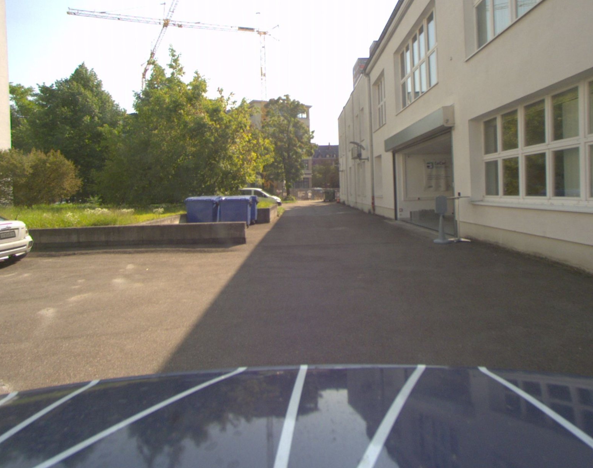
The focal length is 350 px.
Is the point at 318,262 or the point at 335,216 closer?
the point at 318,262

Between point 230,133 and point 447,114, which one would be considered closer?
point 447,114

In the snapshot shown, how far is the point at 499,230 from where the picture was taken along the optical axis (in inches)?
297

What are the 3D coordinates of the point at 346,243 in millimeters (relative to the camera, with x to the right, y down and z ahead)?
(1512, 235, 10457)

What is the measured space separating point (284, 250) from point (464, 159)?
5287 mm

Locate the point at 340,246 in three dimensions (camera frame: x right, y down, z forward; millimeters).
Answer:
(1282, 296, 9943)

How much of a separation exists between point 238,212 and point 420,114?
7694 millimetres

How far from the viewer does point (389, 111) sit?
15719 millimetres

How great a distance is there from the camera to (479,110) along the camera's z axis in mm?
7876

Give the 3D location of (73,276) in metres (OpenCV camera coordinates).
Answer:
(-4.61, 0.84, 7.48)

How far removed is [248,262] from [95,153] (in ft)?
93.3

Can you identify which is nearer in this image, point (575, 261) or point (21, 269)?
point (575, 261)

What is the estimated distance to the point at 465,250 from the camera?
27.3 ft

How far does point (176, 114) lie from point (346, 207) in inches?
598

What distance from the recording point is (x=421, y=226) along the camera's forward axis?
14.3m

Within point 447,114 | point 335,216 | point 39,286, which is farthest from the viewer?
point 335,216

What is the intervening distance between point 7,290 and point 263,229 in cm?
927

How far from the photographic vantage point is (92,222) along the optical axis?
10090mm

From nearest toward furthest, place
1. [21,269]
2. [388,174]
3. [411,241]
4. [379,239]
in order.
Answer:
[21,269] < [411,241] < [379,239] < [388,174]

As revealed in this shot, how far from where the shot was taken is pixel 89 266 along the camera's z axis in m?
8.30

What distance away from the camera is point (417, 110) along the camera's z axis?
11977 millimetres

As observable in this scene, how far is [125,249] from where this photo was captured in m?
9.30

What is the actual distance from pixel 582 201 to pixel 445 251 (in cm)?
305
